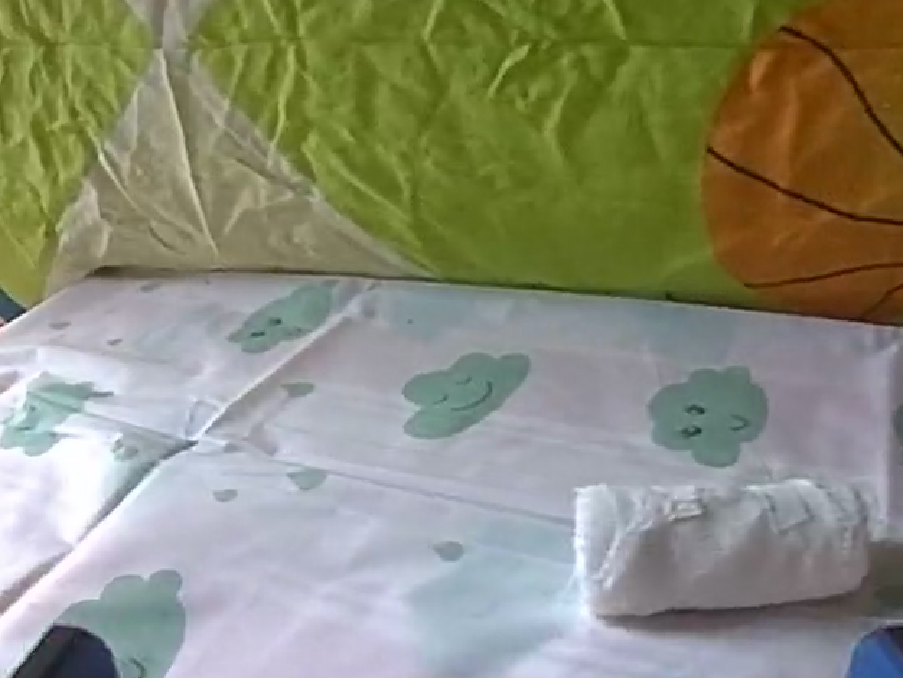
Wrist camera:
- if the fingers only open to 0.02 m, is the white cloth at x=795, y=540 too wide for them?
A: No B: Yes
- B
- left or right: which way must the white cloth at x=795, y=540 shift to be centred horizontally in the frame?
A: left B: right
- A
